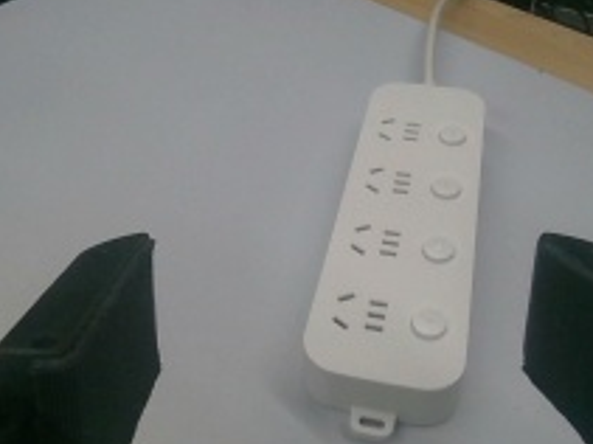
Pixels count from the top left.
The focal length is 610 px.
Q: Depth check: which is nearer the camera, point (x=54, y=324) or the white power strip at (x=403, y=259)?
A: point (x=54, y=324)
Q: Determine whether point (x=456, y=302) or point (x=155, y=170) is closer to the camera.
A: point (x=456, y=302)
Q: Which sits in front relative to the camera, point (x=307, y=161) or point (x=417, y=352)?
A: point (x=417, y=352)
